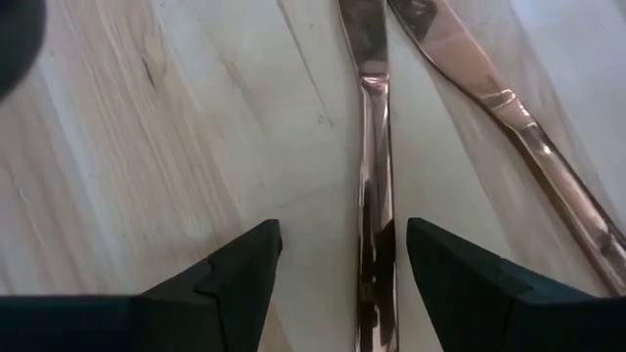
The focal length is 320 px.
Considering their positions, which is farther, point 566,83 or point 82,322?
point 566,83

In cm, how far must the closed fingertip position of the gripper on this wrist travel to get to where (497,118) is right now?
6.7

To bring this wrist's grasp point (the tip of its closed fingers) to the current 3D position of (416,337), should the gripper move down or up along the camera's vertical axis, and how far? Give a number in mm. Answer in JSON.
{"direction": "down", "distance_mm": 32}

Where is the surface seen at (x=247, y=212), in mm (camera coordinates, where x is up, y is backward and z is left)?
(-11, -101, 21)

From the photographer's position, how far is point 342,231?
0.103 m

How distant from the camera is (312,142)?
10.5cm

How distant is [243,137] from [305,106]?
0.91 inches

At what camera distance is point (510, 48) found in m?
0.113

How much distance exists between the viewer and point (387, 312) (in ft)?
0.332

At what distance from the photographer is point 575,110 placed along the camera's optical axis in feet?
0.371

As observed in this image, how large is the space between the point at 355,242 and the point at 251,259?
39 millimetres

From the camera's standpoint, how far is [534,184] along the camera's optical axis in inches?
4.31

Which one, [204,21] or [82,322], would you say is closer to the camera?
[82,322]

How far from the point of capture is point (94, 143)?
3.91 inches

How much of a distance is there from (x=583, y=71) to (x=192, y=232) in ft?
0.489

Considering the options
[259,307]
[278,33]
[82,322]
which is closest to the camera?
[82,322]

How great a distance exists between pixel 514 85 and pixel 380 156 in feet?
0.186

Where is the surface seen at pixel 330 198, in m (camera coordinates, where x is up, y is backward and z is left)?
(-0.006, -0.104, -0.005)

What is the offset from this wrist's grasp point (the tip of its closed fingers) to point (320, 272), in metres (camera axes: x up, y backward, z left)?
(-0.011, 0.008, 0.008)

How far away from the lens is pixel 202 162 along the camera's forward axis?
0.101 metres

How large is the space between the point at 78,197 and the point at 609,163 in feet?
0.592

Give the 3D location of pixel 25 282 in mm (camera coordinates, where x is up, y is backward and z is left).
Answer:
(-31, -94, 87)

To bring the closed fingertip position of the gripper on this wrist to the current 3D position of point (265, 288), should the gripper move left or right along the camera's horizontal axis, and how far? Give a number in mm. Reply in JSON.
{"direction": "left", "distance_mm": 25}

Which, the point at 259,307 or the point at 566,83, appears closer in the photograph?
the point at 259,307

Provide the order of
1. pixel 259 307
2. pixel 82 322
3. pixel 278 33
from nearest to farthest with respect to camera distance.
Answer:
1. pixel 82 322
2. pixel 259 307
3. pixel 278 33

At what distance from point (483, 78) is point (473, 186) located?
0.039 meters

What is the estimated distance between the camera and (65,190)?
0.320 ft
